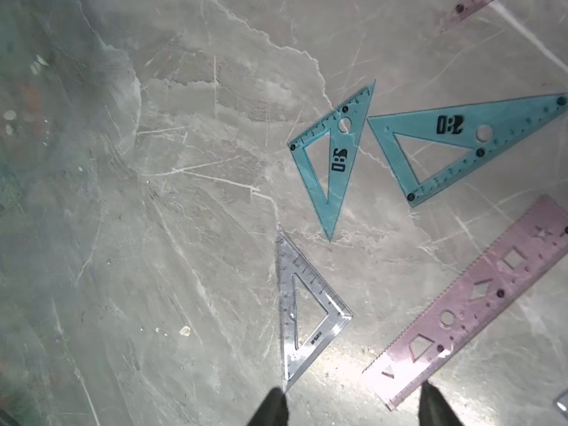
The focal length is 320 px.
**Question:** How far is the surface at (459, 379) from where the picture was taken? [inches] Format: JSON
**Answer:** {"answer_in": 7.0}

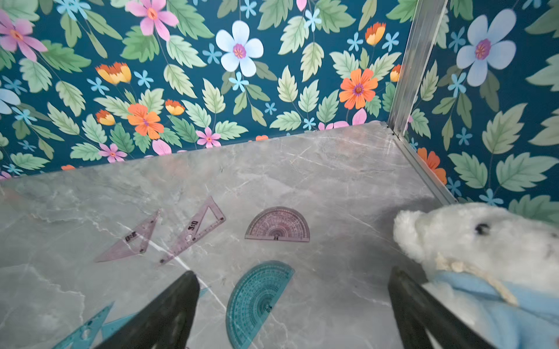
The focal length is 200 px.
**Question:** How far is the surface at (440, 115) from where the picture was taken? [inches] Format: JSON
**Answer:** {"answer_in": 14.9}

